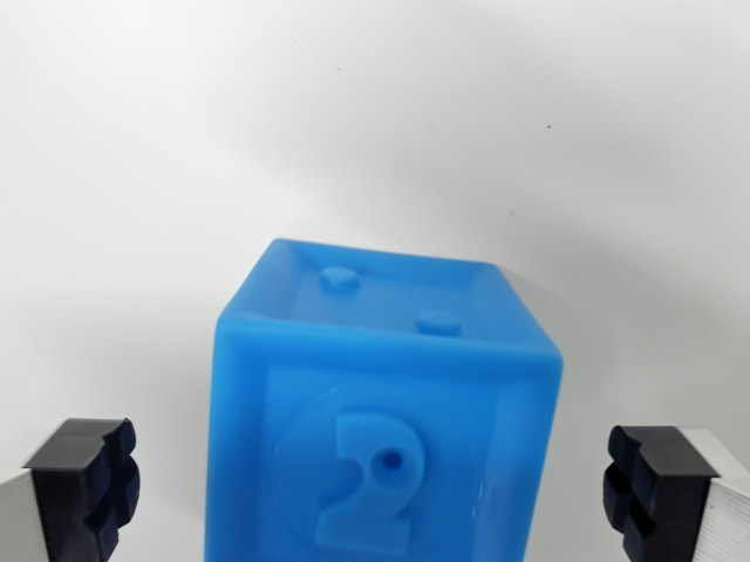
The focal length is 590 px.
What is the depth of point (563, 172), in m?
0.13
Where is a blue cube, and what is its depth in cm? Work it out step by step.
Location: (383, 392)
Edge pixels: (212, 399), (552, 414)
Size in the image = √((552 - 212)² + (414 - 399)²) = 340 px
Real size ≈ 5.2 cm
Distance from the camera = focal length · real size / size in the image = 590 · 5.2 / 340 = 9.0 cm
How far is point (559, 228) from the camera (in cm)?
13.6
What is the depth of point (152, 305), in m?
0.14
